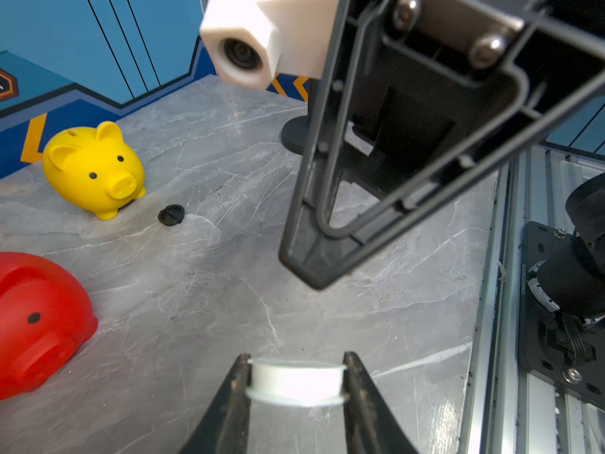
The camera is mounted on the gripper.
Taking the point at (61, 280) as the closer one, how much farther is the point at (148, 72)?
34.9cm
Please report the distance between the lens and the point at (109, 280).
30.2cm
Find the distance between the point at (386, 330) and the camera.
27.1cm
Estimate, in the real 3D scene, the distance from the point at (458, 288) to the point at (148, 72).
72.0cm
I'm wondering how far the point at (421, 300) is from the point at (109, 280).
36.7cm
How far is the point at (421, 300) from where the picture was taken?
29.2cm
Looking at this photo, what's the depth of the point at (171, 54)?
60.0cm
